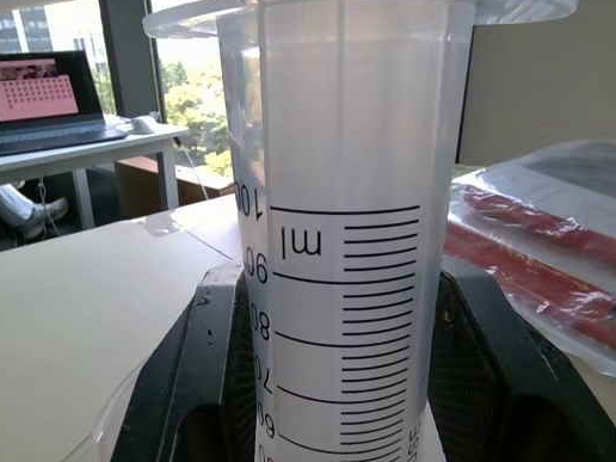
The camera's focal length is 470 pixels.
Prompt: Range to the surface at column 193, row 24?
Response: 0.071m or so.

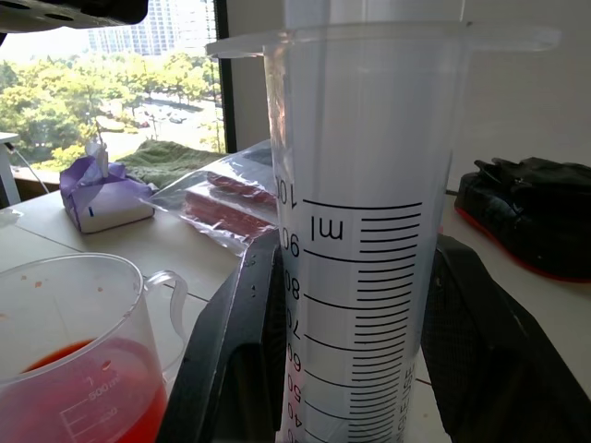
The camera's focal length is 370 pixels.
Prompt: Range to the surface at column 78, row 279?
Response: 0.207m or so.

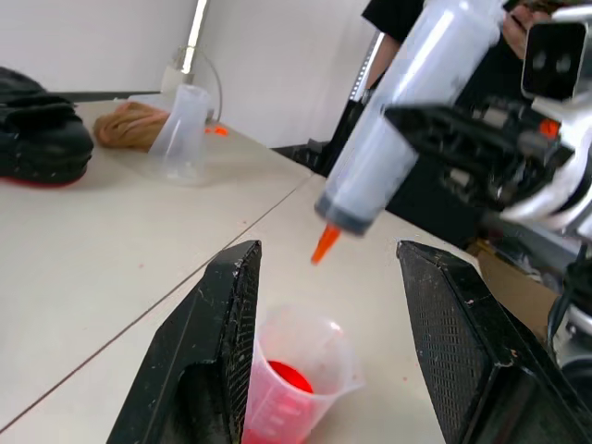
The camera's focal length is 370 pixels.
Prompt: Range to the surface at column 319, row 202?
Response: 0.233m or so.

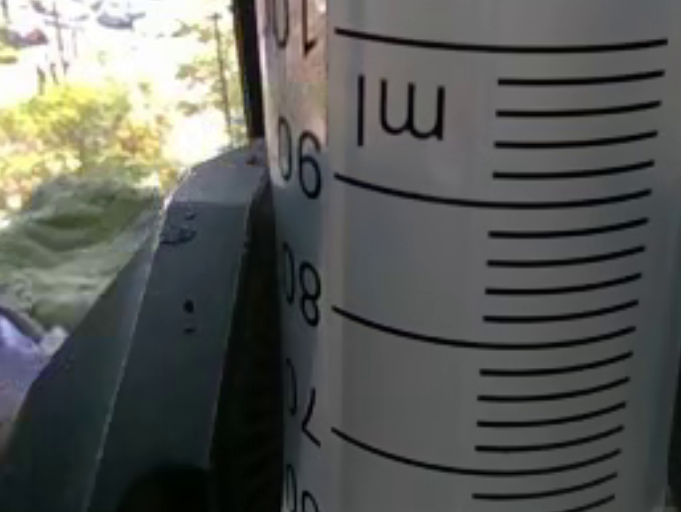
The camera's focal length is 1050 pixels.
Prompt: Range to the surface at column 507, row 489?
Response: 0.079m or so.

